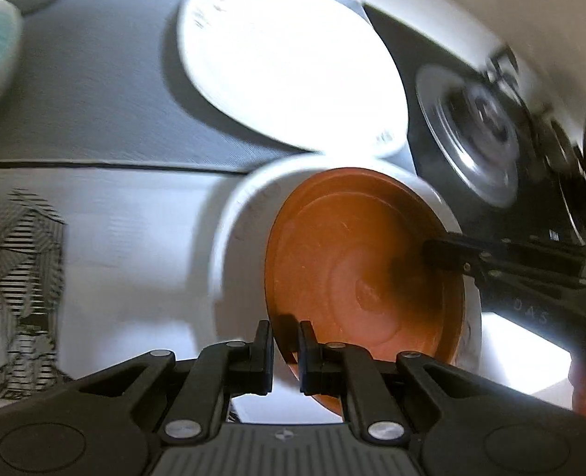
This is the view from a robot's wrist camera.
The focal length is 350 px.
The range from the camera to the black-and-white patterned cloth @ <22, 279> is 0.155 m.
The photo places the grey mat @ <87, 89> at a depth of 0.203 m.
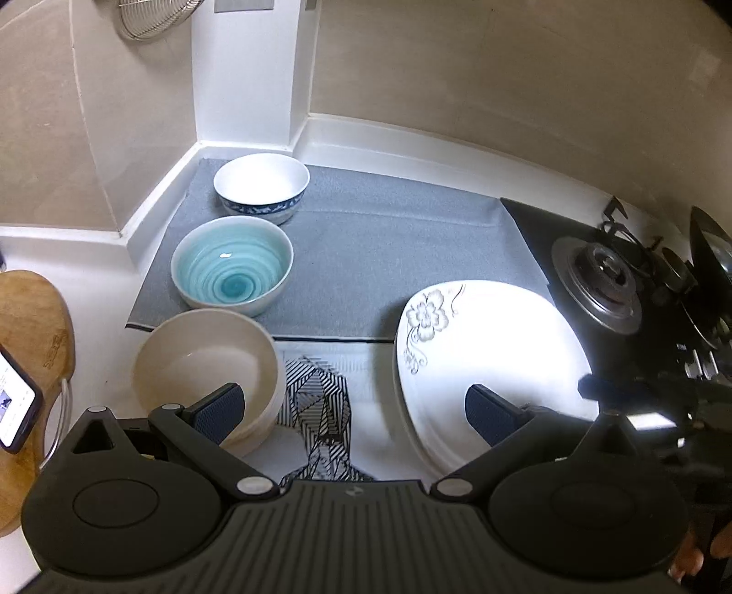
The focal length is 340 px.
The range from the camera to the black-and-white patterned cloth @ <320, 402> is 0.283 m.
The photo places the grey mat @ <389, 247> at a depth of 0.417 m.
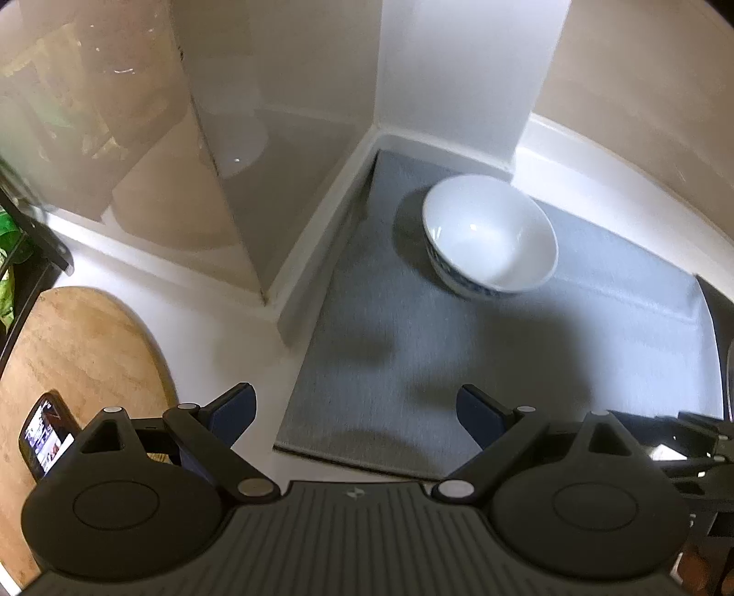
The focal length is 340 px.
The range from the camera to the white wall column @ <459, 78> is 0.238 m.
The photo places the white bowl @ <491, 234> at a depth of 0.298 m.
